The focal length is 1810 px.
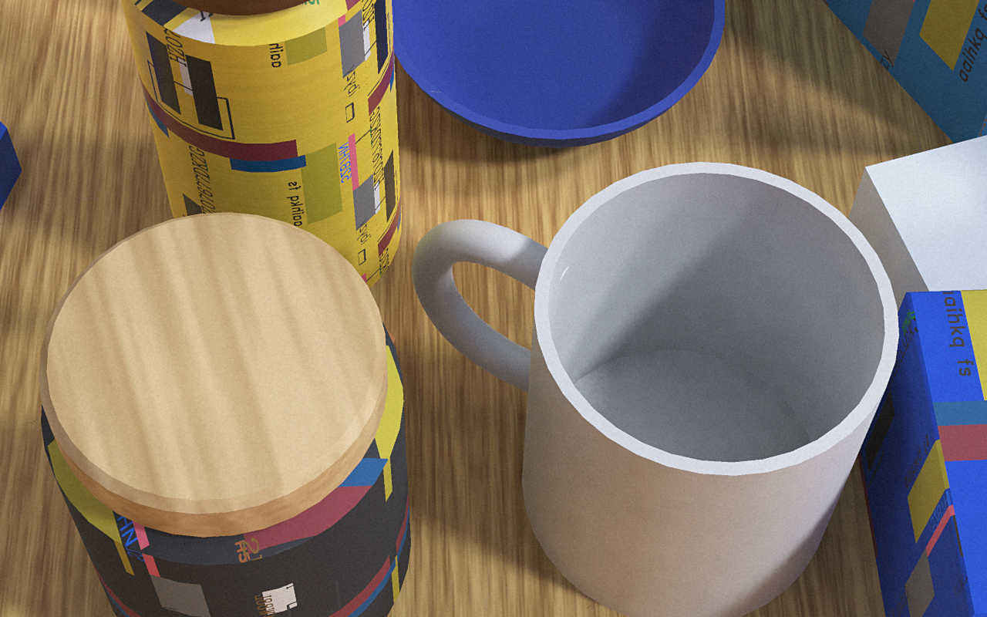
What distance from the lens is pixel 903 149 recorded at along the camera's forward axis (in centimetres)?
52.2

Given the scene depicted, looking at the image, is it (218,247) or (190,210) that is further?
(190,210)

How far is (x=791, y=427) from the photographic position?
0.470 meters

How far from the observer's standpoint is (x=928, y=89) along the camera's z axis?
52.1 centimetres

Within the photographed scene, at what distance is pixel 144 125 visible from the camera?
20.54 inches

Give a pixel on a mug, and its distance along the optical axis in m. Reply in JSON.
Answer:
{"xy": [686, 367], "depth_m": 0.479}

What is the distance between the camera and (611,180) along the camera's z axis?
0.515 meters

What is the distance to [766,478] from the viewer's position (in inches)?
14.81

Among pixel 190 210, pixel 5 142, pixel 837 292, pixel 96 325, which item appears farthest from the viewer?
pixel 5 142

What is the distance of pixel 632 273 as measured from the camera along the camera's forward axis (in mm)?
444

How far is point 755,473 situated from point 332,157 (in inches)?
5.02

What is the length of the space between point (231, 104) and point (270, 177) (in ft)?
0.093

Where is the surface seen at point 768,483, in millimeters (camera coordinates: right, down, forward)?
(57, 37, 379)

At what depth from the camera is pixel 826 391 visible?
1.466 feet

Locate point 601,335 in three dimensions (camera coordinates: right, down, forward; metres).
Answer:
(0.028, 0.007, 0.464)

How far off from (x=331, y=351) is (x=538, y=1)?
0.680 ft

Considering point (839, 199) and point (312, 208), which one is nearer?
point (312, 208)
